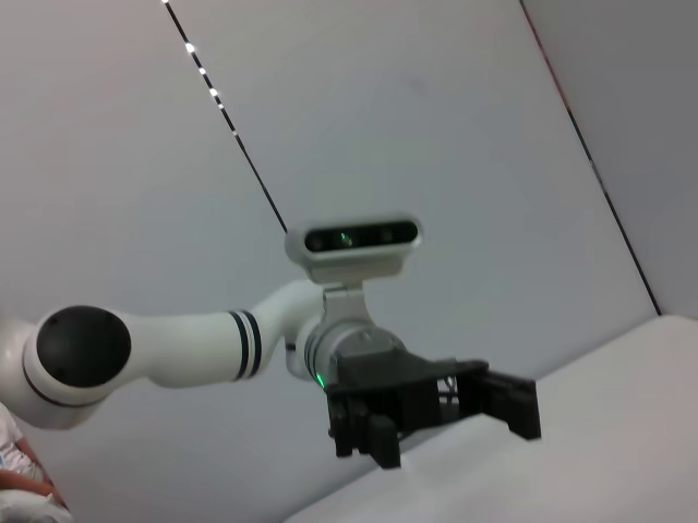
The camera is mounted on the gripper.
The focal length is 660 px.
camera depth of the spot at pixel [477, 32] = 826 mm.
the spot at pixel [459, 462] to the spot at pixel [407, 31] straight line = 520 mm.
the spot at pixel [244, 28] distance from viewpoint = 761 mm.
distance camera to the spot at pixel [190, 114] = 754 mm.
